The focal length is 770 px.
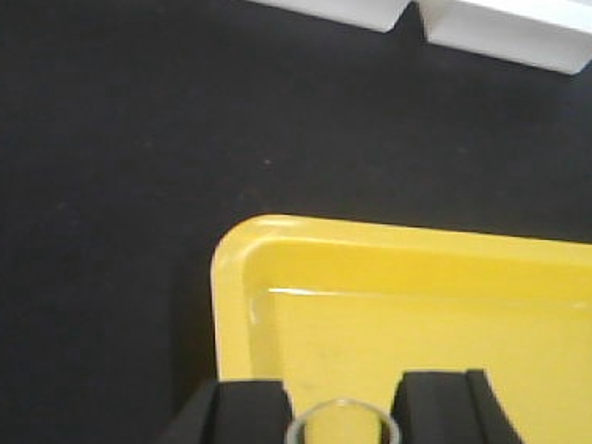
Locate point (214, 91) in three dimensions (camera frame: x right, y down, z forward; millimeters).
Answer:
(-47, -76, 454)

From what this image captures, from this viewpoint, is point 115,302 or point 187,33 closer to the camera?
point 115,302

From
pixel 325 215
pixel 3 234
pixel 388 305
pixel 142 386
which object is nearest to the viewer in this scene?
pixel 142 386

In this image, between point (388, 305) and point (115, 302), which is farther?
point (388, 305)

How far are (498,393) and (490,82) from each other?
0.829 feet

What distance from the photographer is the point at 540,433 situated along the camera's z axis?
379 mm

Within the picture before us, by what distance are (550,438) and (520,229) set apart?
0.136 meters

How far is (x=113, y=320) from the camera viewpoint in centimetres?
34.5

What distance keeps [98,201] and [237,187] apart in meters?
0.073

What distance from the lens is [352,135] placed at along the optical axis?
0.469 metres

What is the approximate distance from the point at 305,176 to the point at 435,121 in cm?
11.7

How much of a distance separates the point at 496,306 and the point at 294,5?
243 mm

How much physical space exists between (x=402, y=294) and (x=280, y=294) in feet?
0.222

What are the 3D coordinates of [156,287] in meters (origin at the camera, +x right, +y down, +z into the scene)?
(-0.064, 0.031, 0.362)

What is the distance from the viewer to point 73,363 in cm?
32.9

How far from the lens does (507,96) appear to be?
1.797 feet

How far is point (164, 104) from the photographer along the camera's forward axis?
435 mm

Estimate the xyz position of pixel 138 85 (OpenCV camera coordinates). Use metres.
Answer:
(-0.086, -0.076, 0.437)

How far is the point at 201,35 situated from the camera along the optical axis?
480 millimetres

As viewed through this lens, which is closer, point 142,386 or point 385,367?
point 142,386

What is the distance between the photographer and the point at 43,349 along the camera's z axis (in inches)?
12.95

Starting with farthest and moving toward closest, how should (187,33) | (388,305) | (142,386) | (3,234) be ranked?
(187,33)
(388,305)
(3,234)
(142,386)

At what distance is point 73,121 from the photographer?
40.7cm
